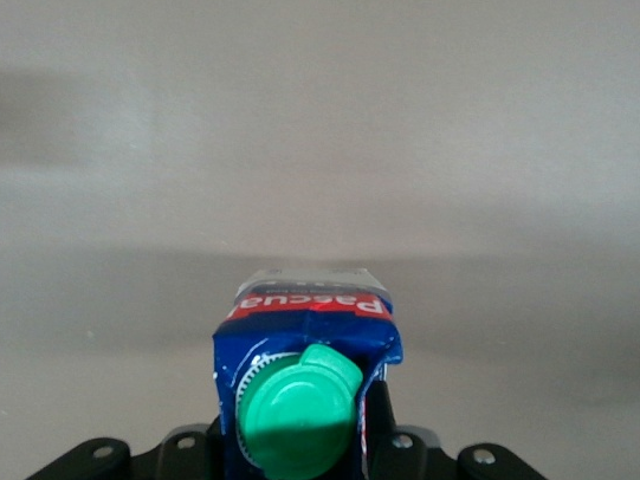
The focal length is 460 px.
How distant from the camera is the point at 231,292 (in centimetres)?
40.7

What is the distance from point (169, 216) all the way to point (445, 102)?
0.834ft

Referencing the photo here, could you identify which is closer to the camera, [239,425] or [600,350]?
[239,425]

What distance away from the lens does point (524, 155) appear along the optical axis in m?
0.395

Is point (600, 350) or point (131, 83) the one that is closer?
point (131, 83)

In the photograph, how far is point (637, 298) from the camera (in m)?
0.416

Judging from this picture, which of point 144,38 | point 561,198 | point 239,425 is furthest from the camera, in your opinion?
point 561,198

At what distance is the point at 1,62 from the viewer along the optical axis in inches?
14.79

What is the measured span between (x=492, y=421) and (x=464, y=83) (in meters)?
0.316

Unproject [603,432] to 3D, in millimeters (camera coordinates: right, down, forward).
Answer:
(283, 192, 436)

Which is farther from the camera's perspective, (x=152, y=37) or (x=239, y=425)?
(x=152, y=37)

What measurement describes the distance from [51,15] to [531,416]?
54.7cm

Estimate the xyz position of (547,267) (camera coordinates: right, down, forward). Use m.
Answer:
(0.209, 0.026, 0.410)

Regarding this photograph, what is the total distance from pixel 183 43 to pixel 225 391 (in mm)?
334

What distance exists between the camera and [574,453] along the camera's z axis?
1.441 feet

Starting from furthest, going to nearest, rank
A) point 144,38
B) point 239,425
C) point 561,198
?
point 561,198
point 144,38
point 239,425

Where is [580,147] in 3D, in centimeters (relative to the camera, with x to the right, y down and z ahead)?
(23.0, -8.2, 39.5)

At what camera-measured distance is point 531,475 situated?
9.9cm

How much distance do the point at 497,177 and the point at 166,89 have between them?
0.290 metres

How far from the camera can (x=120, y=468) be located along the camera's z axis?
0.354 ft

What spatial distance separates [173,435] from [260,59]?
1.069 feet

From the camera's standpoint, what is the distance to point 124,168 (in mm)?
390

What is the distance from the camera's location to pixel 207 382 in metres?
0.419
